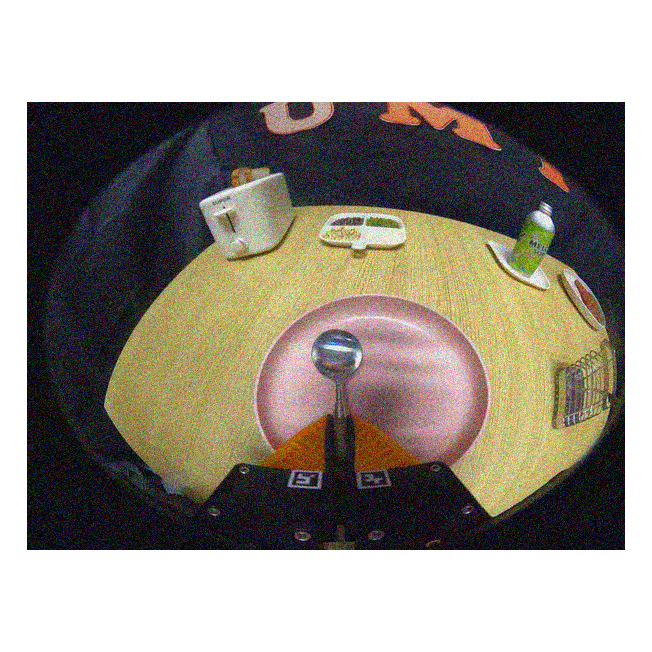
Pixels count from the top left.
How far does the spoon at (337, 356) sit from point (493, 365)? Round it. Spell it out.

seven inches

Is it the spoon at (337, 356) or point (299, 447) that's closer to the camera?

point (299, 447)

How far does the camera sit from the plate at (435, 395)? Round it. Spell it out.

six inches

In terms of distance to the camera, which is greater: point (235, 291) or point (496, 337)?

point (235, 291)

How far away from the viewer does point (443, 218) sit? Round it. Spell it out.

seventeen inches

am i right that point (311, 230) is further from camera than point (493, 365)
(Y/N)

Y

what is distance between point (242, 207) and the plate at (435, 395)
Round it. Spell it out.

sixteen inches

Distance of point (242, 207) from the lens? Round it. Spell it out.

ten inches

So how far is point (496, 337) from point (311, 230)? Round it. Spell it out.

sixteen inches

